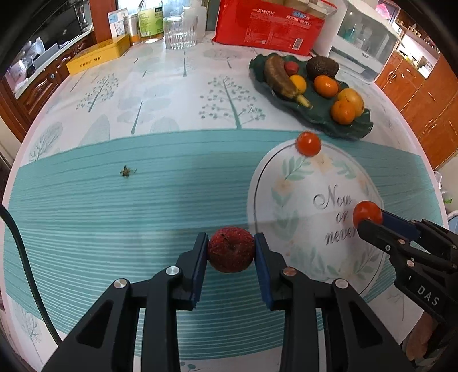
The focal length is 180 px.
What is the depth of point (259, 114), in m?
0.211
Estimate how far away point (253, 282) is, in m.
0.131
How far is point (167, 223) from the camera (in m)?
0.143
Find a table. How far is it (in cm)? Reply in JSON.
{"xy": [142, 217], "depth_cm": 14.2}
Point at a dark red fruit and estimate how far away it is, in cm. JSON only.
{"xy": [231, 249], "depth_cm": 10.3}
